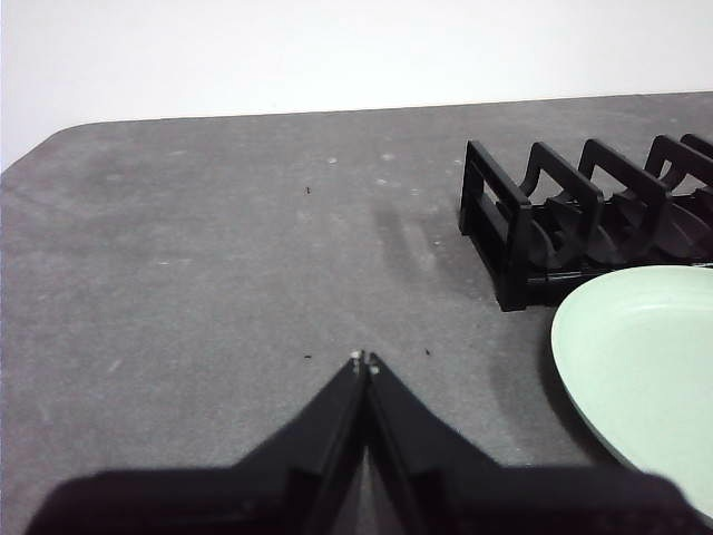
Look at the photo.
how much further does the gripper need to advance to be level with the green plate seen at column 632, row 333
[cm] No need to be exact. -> Roughly 17 centimetres.
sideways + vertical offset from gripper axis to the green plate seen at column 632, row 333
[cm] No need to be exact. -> Move the gripper 17 centimetres right and 8 centimetres down.
